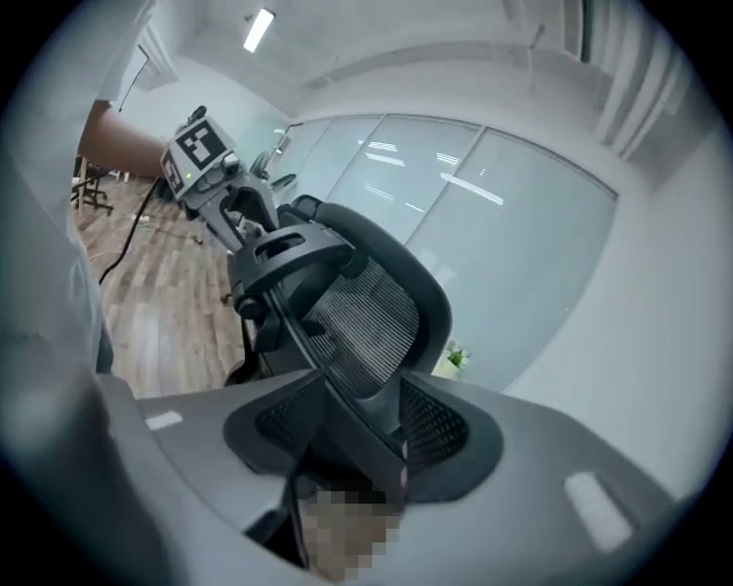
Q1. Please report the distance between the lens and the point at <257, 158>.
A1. 2.8 meters.

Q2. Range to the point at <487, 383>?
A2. 1.0 meters.

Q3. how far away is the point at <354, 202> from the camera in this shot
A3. 1.8 meters.

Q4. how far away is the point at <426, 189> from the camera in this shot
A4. 1.4 meters.

